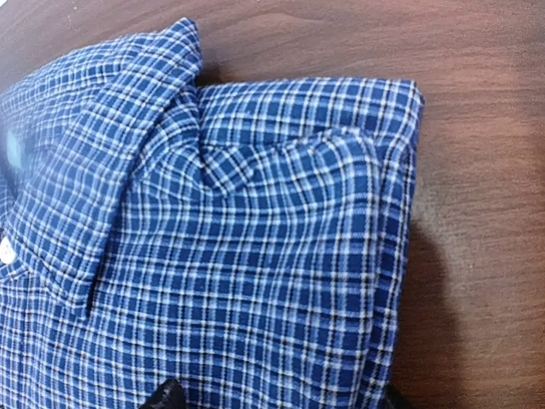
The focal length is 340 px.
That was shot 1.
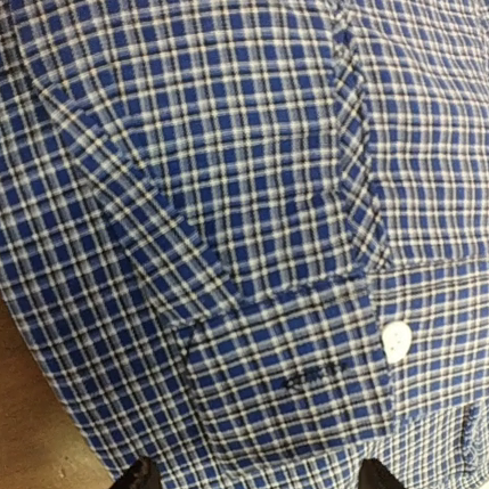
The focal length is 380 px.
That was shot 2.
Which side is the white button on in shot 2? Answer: right
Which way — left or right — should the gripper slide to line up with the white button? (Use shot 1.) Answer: left
